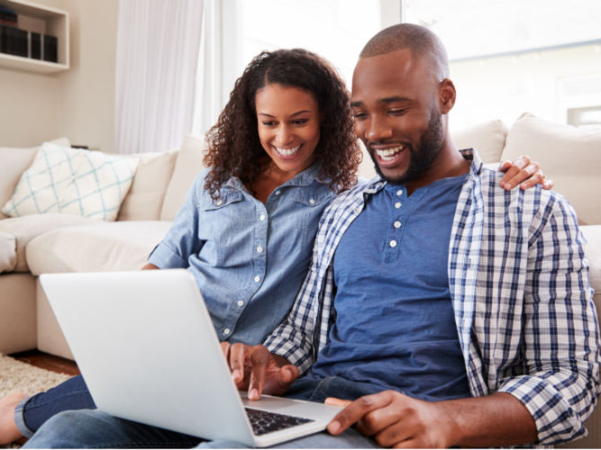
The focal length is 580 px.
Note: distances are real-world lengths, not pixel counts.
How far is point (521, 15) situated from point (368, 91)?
1887mm

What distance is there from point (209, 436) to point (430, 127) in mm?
640

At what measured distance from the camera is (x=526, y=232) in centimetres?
89

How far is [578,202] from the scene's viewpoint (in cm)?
148

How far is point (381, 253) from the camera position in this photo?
3.32 feet

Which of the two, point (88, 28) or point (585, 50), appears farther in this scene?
point (88, 28)

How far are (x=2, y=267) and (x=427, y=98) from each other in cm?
179

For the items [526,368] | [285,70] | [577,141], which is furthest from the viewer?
[577,141]

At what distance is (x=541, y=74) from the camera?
2667mm

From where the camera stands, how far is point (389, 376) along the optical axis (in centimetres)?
90

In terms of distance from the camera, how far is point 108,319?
70 cm

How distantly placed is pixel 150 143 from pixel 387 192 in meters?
2.62

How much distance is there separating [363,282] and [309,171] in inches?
13.4

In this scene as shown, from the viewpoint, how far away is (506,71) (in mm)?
2718

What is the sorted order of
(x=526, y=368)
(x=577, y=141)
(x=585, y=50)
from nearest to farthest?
1. (x=526, y=368)
2. (x=577, y=141)
3. (x=585, y=50)

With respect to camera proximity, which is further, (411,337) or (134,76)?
(134,76)

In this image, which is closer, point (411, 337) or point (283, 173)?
point (411, 337)

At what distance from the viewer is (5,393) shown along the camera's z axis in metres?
1.74

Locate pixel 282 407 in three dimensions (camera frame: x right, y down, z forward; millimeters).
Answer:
(-25, 250, 798)

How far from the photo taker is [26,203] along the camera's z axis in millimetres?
2818

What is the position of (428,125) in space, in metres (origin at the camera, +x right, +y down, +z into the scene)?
(0.23, -0.18, 1.03)

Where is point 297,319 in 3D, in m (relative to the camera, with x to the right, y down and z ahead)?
(-0.01, 0.19, 1.14)

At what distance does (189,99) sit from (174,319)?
281cm
